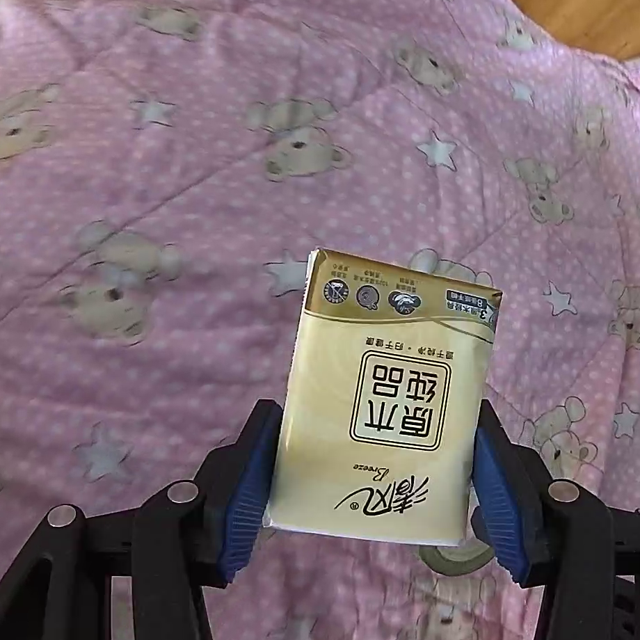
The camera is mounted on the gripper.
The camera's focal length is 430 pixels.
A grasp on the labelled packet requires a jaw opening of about 0.048m.
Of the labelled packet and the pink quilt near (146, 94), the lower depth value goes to the labelled packet.
